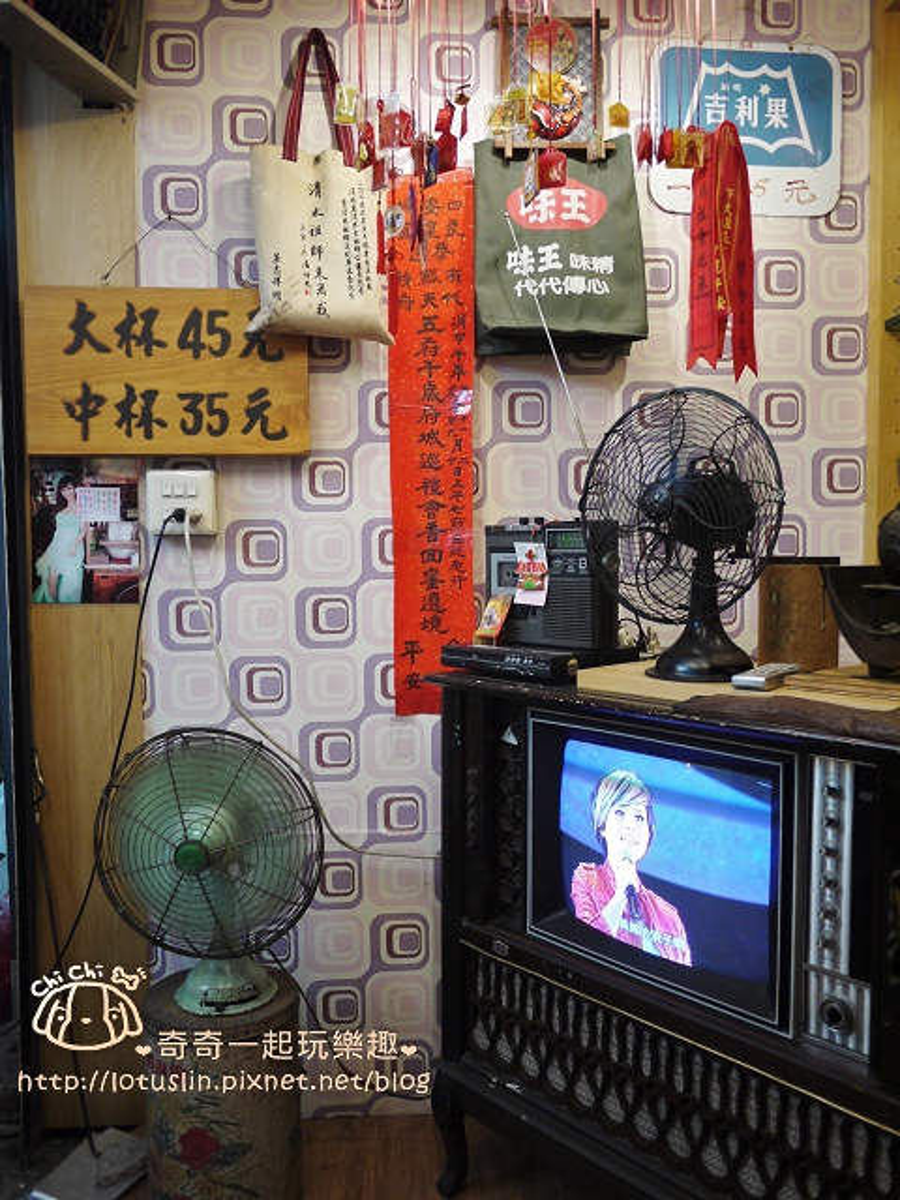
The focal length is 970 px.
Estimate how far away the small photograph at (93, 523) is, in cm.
184.1
